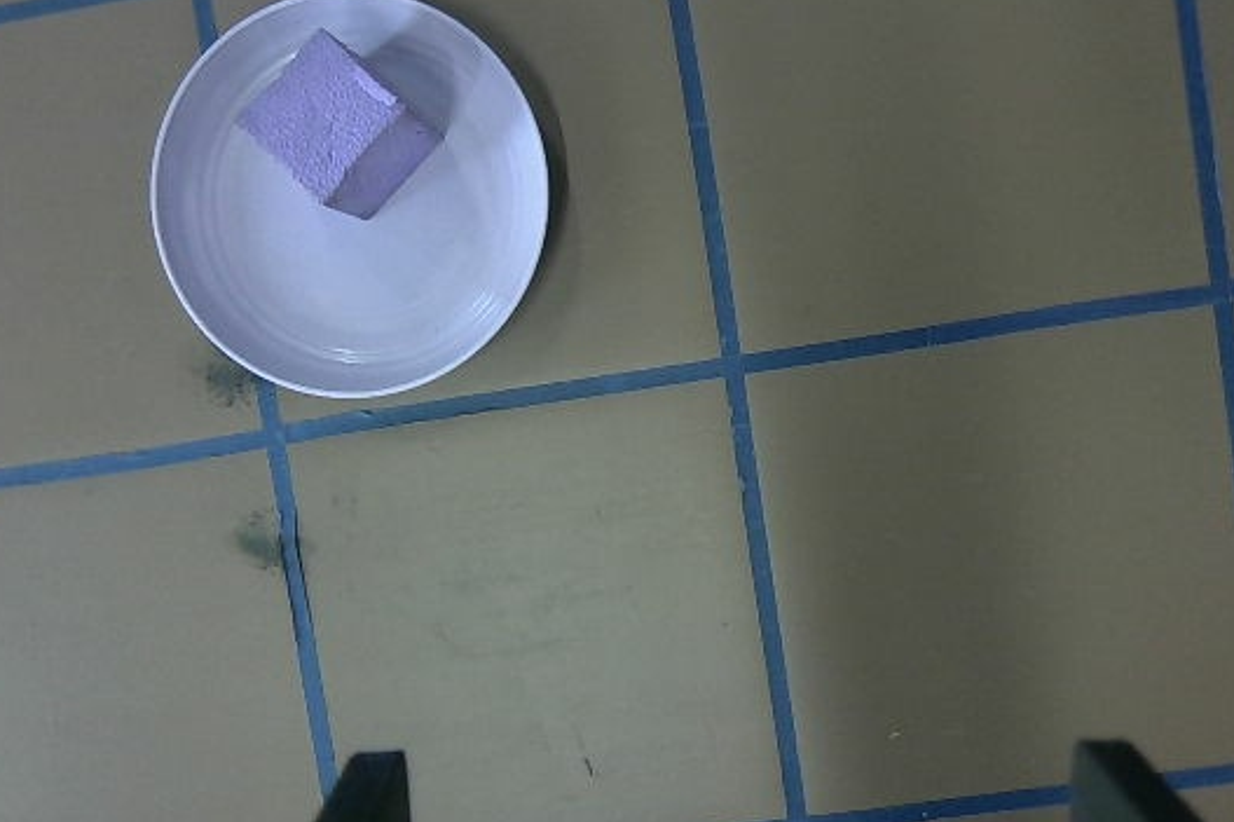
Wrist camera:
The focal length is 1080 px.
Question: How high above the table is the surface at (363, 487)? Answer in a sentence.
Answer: Its height is 0mm.

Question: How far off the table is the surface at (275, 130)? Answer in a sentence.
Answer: It's 65mm up.

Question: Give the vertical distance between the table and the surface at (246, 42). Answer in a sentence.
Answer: Its height is 22mm.

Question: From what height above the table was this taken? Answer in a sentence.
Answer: It's 544mm up.

